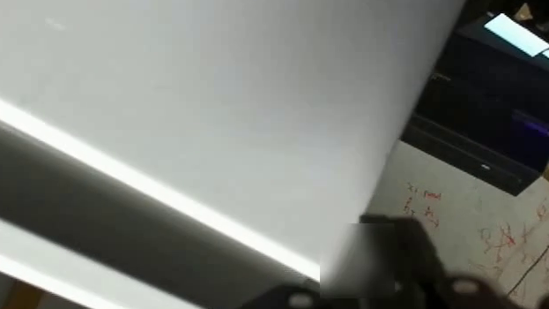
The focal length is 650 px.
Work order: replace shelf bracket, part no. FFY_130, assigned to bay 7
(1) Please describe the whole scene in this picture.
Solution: A large, smooth grey-white surface fills much of the view, with bright white bands running diagonally below it. At the right, a pale board with red writing and a black object above it can be seen, tilted by the camera angle. Dark, blurry parts, probably the gripper, show along the bottom edge.
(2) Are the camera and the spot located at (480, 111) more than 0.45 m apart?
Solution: yes
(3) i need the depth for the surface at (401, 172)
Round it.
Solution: 1.66 m
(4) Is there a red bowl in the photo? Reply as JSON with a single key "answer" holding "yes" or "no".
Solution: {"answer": "no"}
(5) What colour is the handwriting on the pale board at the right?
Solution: The handwriting is red.
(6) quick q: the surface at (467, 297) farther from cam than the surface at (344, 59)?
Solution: no
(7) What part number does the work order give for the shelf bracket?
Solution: FFY_130
